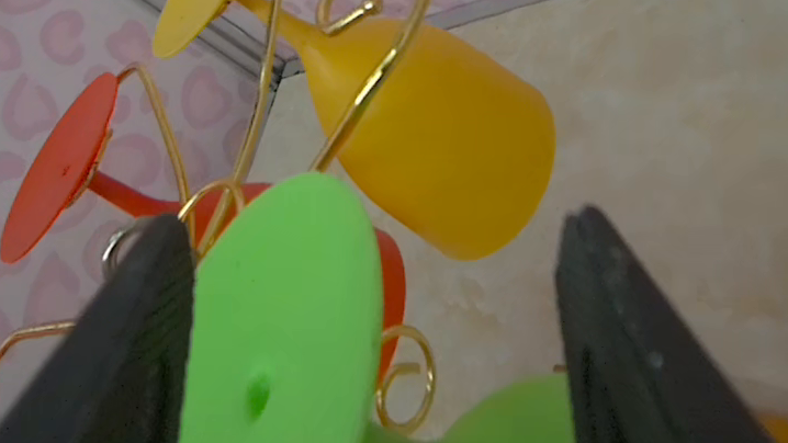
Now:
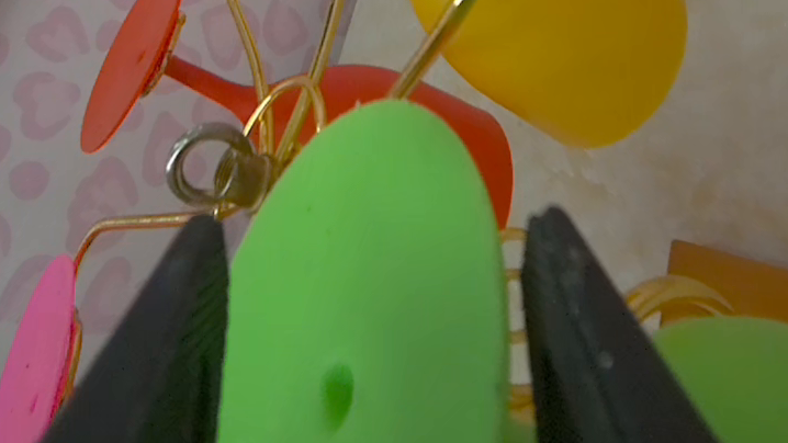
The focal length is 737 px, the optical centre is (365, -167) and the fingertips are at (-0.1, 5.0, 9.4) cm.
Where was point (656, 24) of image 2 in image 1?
[529, 142]
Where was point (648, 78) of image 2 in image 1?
[521, 192]
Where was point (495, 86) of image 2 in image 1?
[387, 198]
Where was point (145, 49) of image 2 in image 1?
[71, 163]
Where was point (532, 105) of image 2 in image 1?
[420, 217]
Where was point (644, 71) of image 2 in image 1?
[518, 186]
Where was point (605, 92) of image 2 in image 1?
[483, 205]
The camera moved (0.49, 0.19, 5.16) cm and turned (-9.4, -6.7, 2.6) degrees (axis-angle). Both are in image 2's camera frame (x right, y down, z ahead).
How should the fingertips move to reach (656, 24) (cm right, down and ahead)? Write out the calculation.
In image 1: (529, 142)
Lens distortion: small
Corrected for the turn = (529, 142) rotated by (9.4, 6.7, -2.6) degrees = (622, 6)
Disparity in x = 622 - 656 = -34 px
Pixels from centre = 622 - 365 = 257 px
Depth = (focal length × move right - pixels from centre × move ahead) / disparity = (737 × 0.49 - 257 × 5.16) / (-34) = (361.13 - 1326.12) / (-34) = -964.99 / (-34) = 28.4 cm
Right of the camera ≈ 11.2 cm
Down from the camera ≈ 6.9 cm
From the fingertips = (right, down, depth) - fingertips = (11.2, 6.9, 28.4) - (-0.1, 5.0, 9.4) = (11.3, 1.9, 19.0) cm
If I closed now, would that point be between the fingertips? no
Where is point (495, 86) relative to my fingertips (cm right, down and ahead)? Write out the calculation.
In image 1: (387, 198)
Lens distortion: small, but non-square pixels can throw off triangulation
Depth ≈ 28.2 cm
Right of the camera ≈ 5.0 cm
Down from the camera ≈ 9.0 cm
From the fingertips = (right, down, depth) - fingertips = (5.0, 9.0, 28.2) - (-0.1, 5.0, 9.4) = (5.1, 4.0, 18.8) cm
If I closed now, would that point be between the fingertips? no
